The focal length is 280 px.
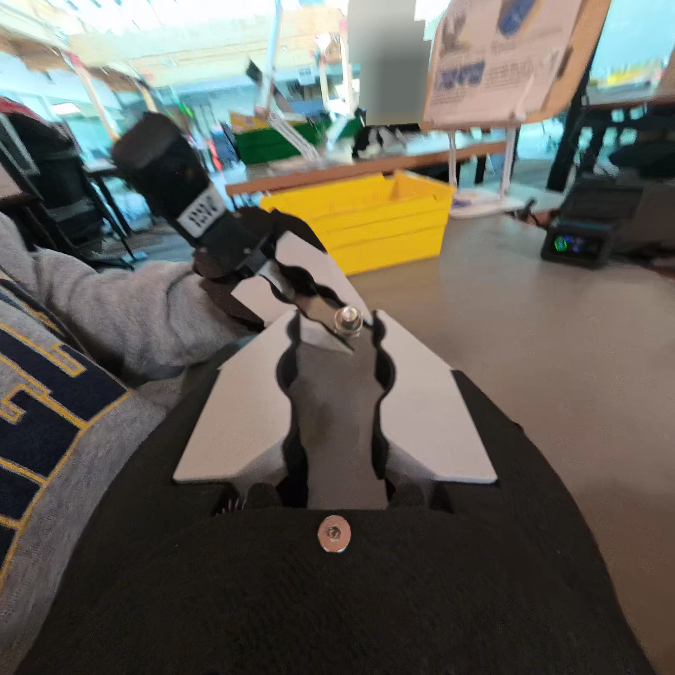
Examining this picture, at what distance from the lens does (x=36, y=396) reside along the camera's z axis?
0.596 feet

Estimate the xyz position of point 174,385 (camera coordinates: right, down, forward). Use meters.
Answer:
(-0.174, 0.051, 0.303)

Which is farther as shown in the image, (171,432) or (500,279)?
(500,279)

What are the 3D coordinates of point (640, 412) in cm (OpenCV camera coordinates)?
(22.8, 5.6, 21.3)

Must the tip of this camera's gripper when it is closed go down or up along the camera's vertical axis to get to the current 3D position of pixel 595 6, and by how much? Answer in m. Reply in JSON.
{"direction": "up", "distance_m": 0.472}

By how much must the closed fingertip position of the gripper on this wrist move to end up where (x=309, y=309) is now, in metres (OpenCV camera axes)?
(-0.036, -0.024, 0.223)

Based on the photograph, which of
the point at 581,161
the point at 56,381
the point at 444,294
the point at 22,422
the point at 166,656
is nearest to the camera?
the point at 166,656

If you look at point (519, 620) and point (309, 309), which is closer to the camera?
point (519, 620)

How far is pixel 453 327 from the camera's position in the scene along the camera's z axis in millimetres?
320

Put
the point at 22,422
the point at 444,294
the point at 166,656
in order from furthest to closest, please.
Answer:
1. the point at 444,294
2. the point at 22,422
3. the point at 166,656

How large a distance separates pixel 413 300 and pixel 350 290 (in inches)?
7.98

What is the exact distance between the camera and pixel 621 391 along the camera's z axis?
0.753 ft

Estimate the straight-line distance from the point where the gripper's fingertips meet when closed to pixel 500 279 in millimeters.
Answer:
329

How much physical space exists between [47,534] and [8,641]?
1.70 inches

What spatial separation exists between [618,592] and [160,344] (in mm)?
379

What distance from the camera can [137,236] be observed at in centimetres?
348.0

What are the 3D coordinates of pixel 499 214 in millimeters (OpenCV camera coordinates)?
(334, -253, 585)

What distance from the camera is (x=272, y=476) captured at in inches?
2.81

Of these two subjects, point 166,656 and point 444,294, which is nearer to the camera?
point 166,656

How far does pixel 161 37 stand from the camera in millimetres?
4783

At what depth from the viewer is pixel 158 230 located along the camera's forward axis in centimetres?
355.5

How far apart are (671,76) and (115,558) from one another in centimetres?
329.2

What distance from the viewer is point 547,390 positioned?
23.8cm

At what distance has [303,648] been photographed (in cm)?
3.9

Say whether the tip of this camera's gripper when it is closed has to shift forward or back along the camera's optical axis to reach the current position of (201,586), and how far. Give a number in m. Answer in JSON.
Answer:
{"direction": "back", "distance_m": 0.109}

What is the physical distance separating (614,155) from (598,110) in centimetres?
50.6

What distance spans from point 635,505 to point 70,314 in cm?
47.6
